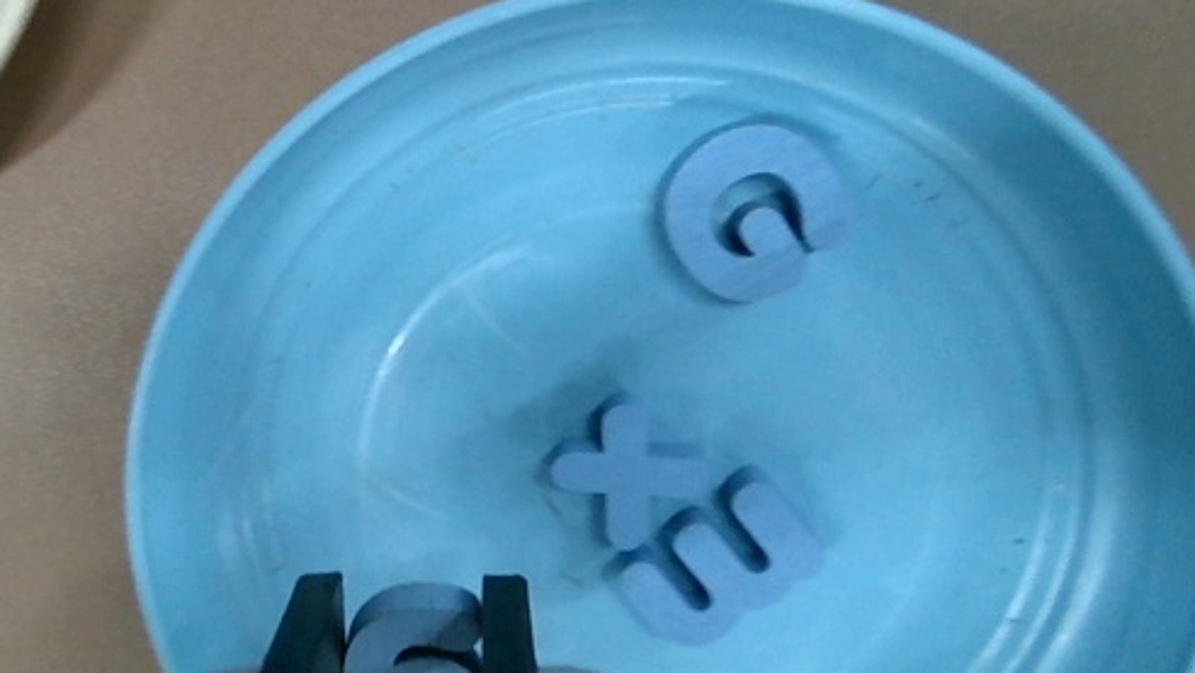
Q: I need the actual distance from the blue foam digit at pixel (749, 261) to the blue plate at pixel (987, 399), not the on-screen one. Answer in a sentence.
A: Going straight from the blue foam digit at pixel (749, 261) to the blue plate at pixel (987, 399) covers 0.054 m.
Q: The blue foam digit at pixel (749, 261) width? Answer in a sentence.
A: The blue foam digit at pixel (749, 261) is approximately 0.032 m in width.
